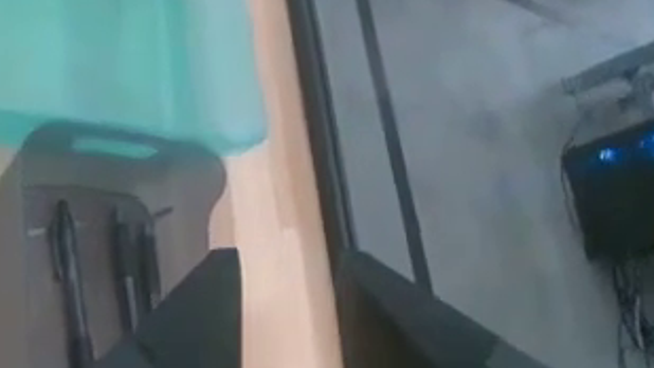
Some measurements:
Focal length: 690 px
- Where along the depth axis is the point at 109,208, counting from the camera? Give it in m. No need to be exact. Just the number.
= 0.46
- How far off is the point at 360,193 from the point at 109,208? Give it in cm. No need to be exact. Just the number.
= 162
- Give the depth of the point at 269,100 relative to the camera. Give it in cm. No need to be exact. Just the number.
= 63
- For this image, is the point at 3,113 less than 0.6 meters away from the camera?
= yes
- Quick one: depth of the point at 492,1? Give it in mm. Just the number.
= 3106
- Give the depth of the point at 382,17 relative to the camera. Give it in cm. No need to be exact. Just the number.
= 245
